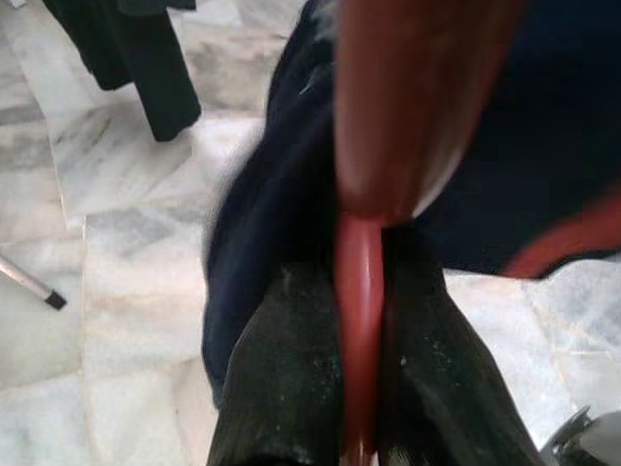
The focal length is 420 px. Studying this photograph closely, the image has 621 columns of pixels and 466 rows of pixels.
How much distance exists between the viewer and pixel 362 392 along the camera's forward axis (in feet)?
0.214

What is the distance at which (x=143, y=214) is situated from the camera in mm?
874

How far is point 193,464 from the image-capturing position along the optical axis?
685 millimetres

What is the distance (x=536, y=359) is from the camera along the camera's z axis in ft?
2.446

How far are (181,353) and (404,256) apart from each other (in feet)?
2.466

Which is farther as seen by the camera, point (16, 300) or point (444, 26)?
point (16, 300)

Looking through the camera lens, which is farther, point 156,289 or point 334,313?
point 156,289

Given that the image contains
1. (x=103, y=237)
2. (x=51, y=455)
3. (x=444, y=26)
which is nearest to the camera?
(x=444, y=26)

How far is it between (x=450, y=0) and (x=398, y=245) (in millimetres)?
41

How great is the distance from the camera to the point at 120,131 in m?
0.973

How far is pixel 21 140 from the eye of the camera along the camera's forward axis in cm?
95.4

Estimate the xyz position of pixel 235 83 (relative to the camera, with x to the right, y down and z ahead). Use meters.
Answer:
(-0.188, -0.374, 1.046)

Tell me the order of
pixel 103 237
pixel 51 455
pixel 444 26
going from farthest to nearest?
pixel 103 237 → pixel 51 455 → pixel 444 26

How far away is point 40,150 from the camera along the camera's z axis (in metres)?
0.943

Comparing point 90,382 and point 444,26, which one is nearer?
point 444,26

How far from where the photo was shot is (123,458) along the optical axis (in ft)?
2.229

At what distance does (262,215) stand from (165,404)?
0.738 metres

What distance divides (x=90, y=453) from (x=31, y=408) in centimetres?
13.1

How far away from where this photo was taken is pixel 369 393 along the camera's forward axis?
2.58 inches

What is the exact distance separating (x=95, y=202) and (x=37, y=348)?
11.93 inches

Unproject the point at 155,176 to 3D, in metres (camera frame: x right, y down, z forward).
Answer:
(-0.337, -0.123, 0.917)

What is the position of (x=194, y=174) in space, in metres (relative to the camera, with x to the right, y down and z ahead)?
(-0.254, -0.128, 0.921)
